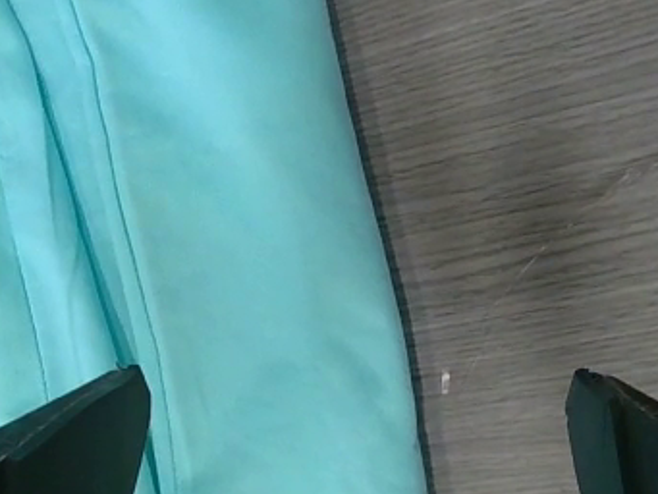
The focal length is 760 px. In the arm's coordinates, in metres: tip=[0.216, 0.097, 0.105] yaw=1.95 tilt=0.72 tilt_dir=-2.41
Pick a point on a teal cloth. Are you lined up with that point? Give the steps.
Teal cloth: pixel (49, 87)
Going straight down, the gripper lands at: (447, 303)
Gap right in the picture ~ -0.135 m
Gap up in the picture ~ 0.066 m
Picture right, in the arm's axes = (cos(yaw), sin(yaw)) = (cos(1.95), sin(1.95)) = (-0.370, 0.929)
Picture up, in the arm's axes = (-sin(yaw), cos(yaw)) = (-0.929, -0.370)
Move = gap right * picture right + gap up * picture up = -0.135 * (-0.370, 0.929) + 0.066 * (-0.929, -0.370) = (-0.011, -0.150) m
New position = tip + move = (0.216, 0.097) + (-0.011, -0.150) = (0.205, -0.053) m
Length of the move = sqrt((-0.011)**2 + (-0.150)**2) = 0.150 m
Lined up (within 0.02 m)? 0.150 >= 0.02, so no
